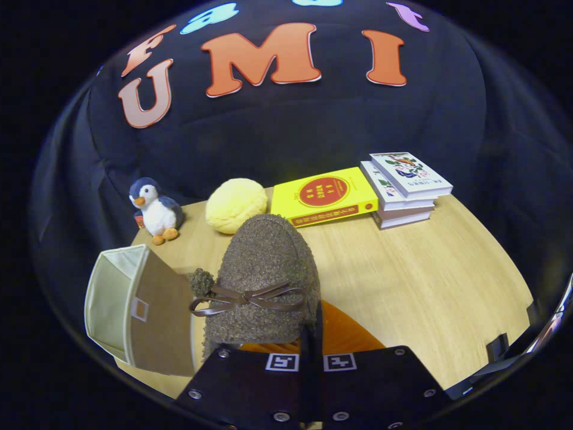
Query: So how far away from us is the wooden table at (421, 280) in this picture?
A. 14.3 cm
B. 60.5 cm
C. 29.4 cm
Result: C. 29.4 cm
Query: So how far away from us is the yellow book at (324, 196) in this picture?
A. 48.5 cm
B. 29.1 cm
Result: A. 48.5 cm
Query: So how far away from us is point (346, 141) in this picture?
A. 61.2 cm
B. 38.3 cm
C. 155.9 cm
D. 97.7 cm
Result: A. 61.2 cm
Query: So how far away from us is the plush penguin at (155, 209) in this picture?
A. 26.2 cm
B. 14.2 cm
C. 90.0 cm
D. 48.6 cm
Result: D. 48.6 cm
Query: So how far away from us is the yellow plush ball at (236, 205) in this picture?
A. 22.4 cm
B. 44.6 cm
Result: B. 44.6 cm
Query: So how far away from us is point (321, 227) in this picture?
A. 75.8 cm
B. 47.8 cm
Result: B. 47.8 cm
